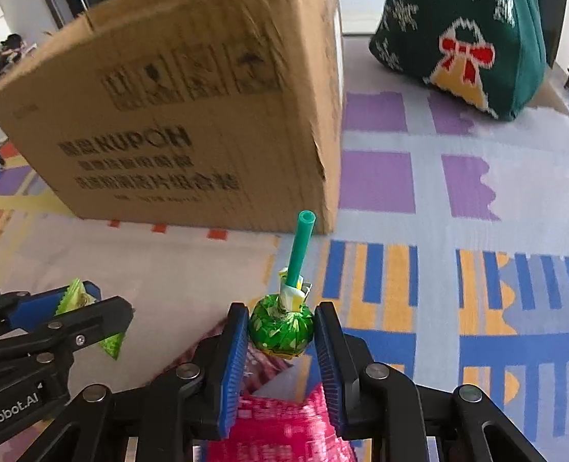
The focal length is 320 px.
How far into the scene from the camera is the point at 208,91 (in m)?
0.114

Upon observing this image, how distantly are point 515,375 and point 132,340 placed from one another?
0.746 ft

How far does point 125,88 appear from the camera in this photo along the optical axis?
0.117 m

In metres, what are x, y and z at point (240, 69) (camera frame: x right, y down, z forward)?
(-0.016, -0.059, 0.103)

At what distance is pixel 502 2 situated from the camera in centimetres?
15.0

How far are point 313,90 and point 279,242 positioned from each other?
10.8 cm

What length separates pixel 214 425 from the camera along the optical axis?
0.062 meters

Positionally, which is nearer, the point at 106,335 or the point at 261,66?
the point at 261,66

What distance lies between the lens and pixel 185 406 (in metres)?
0.066

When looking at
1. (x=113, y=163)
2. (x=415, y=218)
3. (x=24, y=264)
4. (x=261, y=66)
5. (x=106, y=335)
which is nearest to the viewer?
(x=261, y=66)

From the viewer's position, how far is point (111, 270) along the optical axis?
0.210 meters

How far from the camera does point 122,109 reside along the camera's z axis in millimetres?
128

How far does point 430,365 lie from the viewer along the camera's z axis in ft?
0.460

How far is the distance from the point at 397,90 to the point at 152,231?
0.855 ft

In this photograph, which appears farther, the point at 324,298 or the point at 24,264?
the point at 24,264

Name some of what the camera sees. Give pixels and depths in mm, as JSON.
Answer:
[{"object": "green-wrapped lollipop", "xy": [280, 327], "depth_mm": 103}, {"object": "green knitted bag", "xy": [466, 2], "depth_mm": 169}, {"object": "pink packet", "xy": [282, 442], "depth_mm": 110}]

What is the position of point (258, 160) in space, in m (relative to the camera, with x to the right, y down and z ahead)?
(-0.012, -0.033, 0.145)

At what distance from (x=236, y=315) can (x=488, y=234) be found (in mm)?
167
